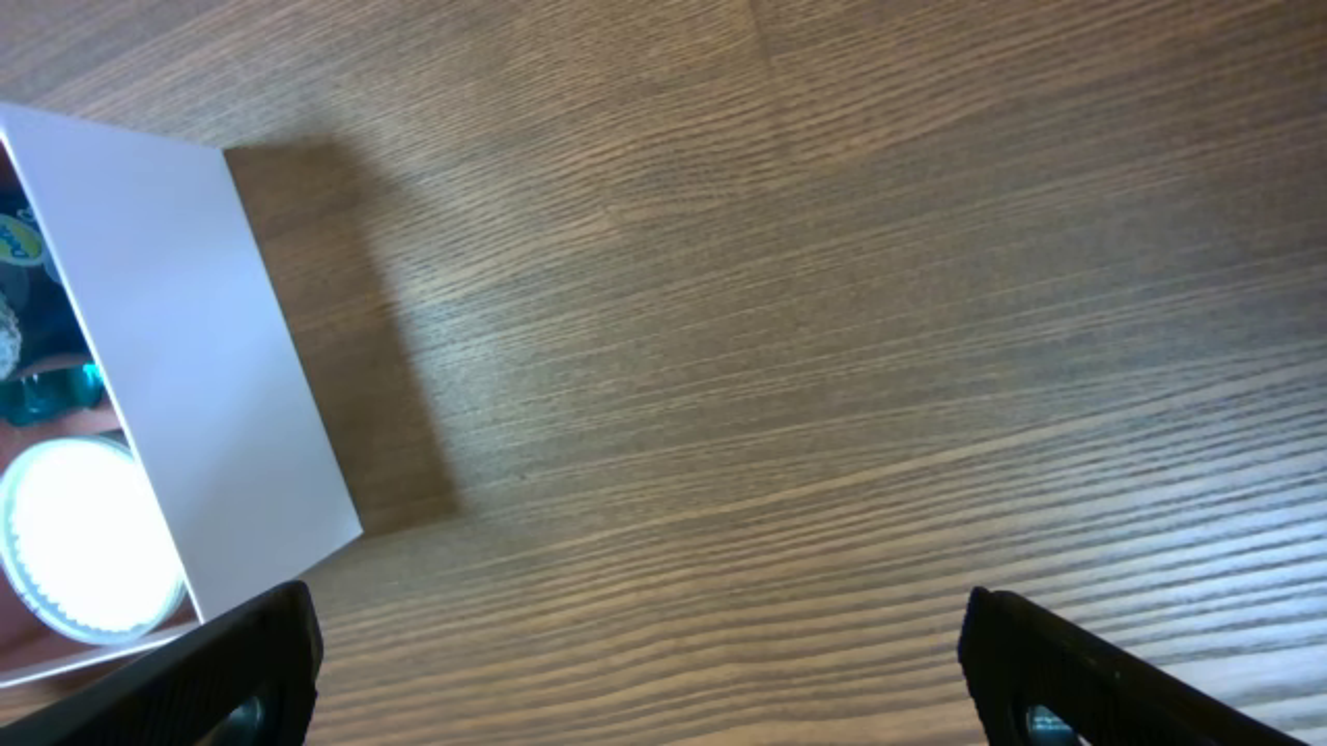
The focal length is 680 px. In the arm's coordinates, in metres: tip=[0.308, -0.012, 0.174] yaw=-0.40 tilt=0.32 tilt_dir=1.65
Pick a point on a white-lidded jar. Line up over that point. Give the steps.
White-lidded jar: at (90, 560)
Going straight down, the gripper lands at: (728, 391)
Error right in the image ≈ -0.233 m
Error up in the image ≈ -0.060 m
Image right, in the arm's axes = (cos(yaw), sin(yaw)) = (cos(-0.40), sin(-0.40)) = (0.921, -0.389)
Image up, in the arm's axes = (-sin(yaw), cos(yaw)) = (0.389, 0.921)
Move = error right × image right + error up × image up = -0.233 × (0.921, -0.389) + (-0.060) × (0.389, 0.921) = (-0.238, 0.035) m
Target = tip + move = (0.308, -0.012) + (-0.238, 0.035) = (0.070, 0.023) m
Distance to move = √((-0.238)² + 0.035²) = 0.241 m
Lined up before moving (within 0.02 m)? 0.241 ≥ 0.02, so no
